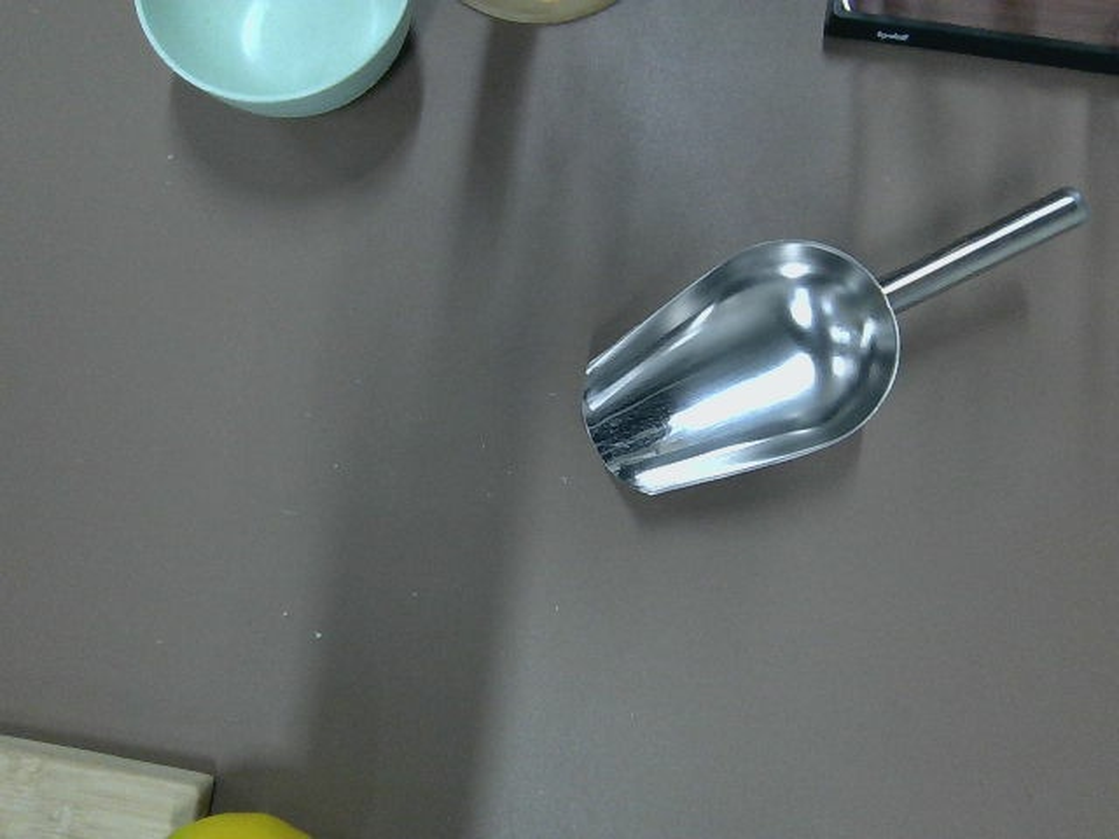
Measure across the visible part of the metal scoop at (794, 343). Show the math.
True size: about 23.8 cm
Edge pixels: (594, 444), (1081, 201)
Size in the image = sqrt((1081 - 594)^2 + (444 - 201)^2) = 544 px
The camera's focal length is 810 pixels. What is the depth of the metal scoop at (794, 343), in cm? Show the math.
Distance from the camera = focal length * true size / size in the image = 810 * 23.8 / 544 = 35.4 cm
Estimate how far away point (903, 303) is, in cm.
36.2
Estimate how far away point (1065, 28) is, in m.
0.409
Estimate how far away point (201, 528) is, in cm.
40.5
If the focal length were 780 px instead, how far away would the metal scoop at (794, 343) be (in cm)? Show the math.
Distance from the camera = focal length * true size / size in the image = 780 * 23.8 / 544 = 34.1 cm
